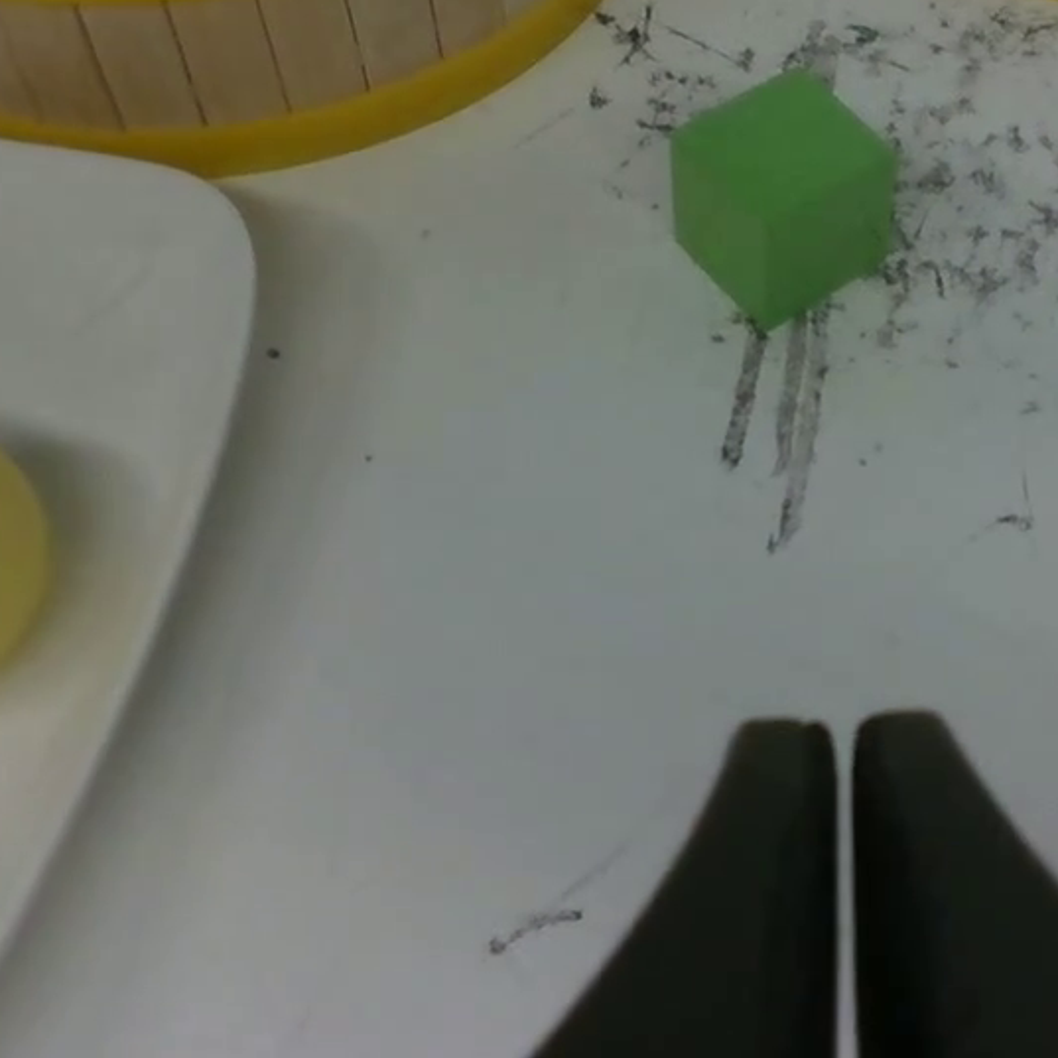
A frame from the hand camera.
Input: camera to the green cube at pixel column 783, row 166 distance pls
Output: Estimated at 14.3 inches.
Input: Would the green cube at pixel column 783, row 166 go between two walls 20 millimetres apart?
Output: no
